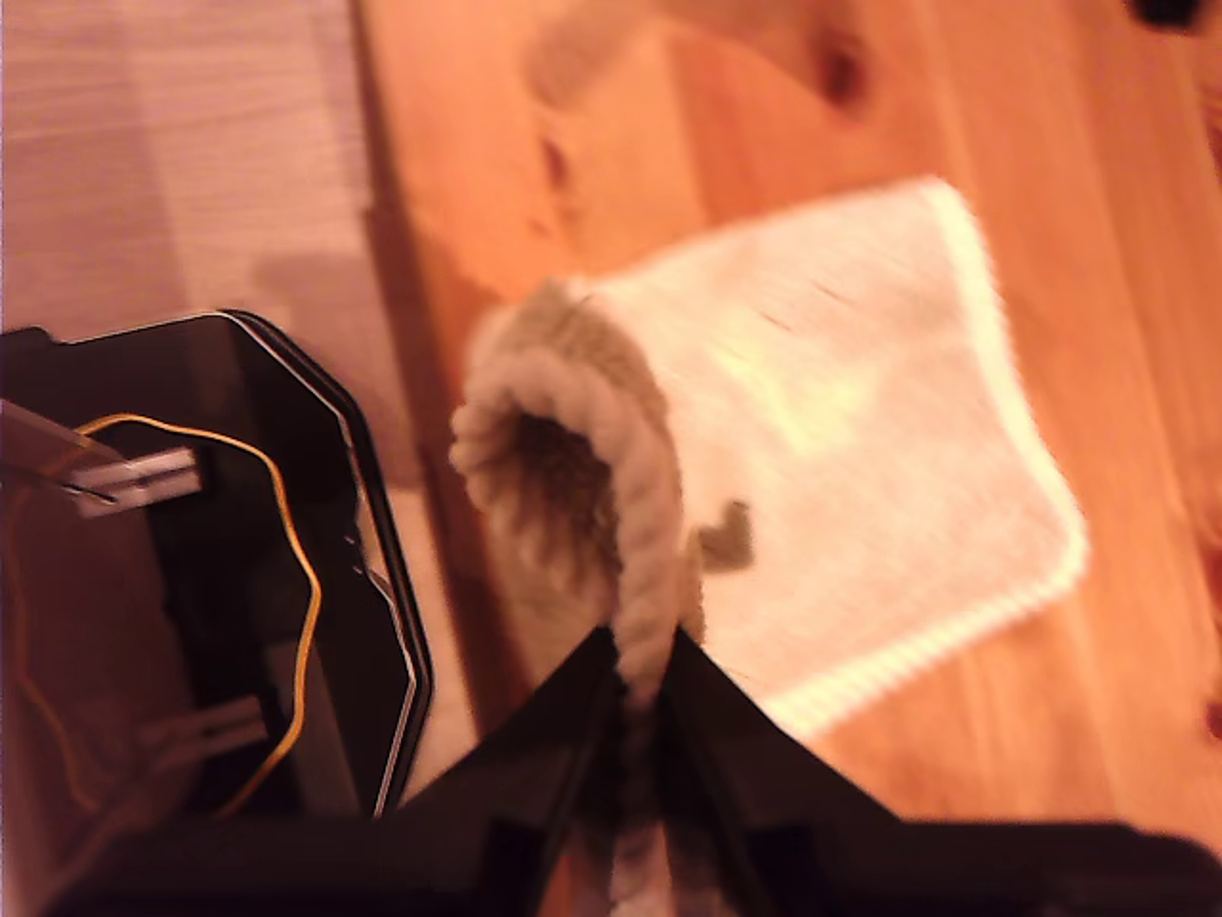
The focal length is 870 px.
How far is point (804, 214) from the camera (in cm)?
27.7
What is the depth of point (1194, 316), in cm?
30.3
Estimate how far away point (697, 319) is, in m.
0.266
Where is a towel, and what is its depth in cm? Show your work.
Position in the image: (841, 421)
Opposite edges: (754, 217), (931, 665)
Apparent span = √((931 - 754)² + (665 - 217)²) = 482 px
Physical span ≈ 15.2 cm
Distance = focal length · physical span / apparent span = 870 · 15.2 / 482 = 27.4 cm
